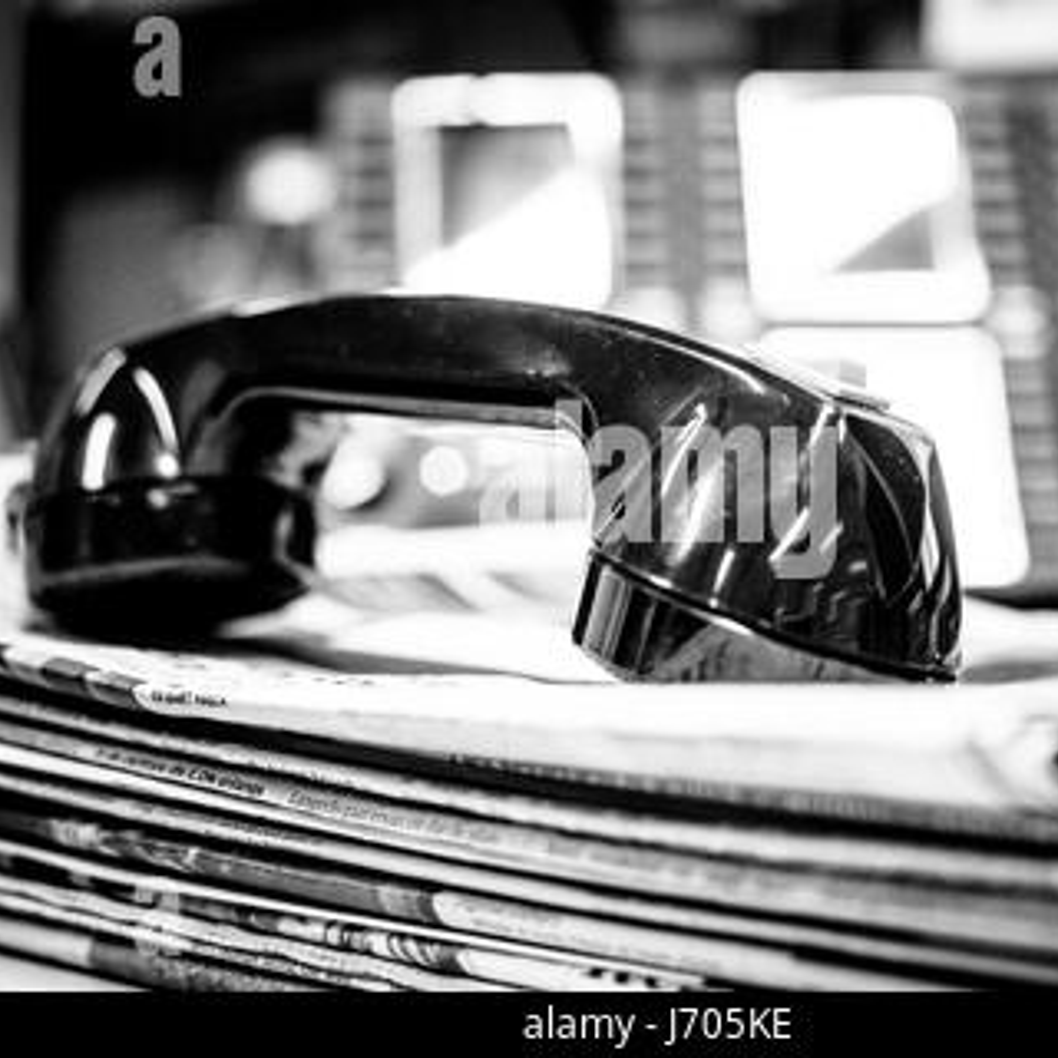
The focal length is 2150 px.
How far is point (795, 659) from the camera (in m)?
0.440
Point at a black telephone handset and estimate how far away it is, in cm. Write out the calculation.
Position in the image: (649, 428)
Edge pixels: (47, 434), (947, 527)
Size in the image = sqrt((947 - 47)**2 + (527 - 434)**2) = 905 px
Physical size ~ 20.0 cm
Depth = focal length * physical size / size in the image = 2150 * 20.0 / 905 = 47.5 cm
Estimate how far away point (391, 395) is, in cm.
49.6
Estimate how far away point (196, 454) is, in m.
0.520
